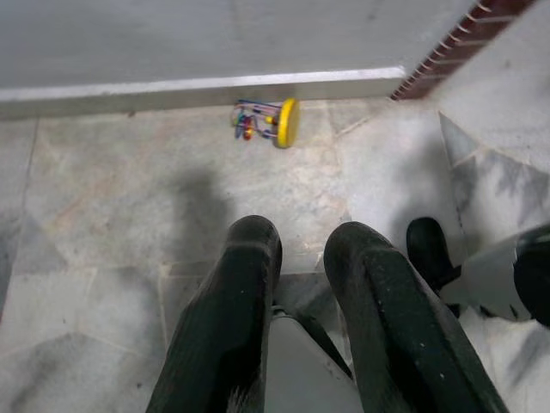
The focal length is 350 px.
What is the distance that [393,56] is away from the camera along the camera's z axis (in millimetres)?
546

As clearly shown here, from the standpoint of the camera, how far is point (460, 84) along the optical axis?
0.689 metres

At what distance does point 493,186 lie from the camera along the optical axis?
2.224 ft

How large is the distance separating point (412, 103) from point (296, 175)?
0.268 metres

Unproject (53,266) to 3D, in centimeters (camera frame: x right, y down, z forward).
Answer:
(-41.9, 11.5, 64.8)

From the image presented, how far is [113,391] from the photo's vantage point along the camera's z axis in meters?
0.634

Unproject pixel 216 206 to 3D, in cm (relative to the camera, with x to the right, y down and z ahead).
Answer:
(-11.8, 0.4, 66.2)

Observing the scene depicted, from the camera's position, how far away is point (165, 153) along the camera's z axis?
2.191ft

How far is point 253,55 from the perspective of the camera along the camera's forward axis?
508mm

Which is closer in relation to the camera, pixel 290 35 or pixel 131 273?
pixel 290 35

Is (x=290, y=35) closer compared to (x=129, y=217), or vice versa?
(x=290, y=35)

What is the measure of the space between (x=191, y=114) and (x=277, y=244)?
2.100 ft

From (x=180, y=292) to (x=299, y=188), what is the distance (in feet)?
0.963

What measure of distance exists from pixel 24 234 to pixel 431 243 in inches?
29.69

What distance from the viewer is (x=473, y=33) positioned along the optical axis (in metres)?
0.432

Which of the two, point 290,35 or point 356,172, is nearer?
point 290,35

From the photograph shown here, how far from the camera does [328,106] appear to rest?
0.677 metres

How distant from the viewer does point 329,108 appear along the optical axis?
67.7cm

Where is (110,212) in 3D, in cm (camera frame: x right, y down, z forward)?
(-31.7, 1.4, 65.8)

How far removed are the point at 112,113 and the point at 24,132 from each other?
0.561 ft

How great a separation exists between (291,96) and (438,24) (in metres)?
0.269
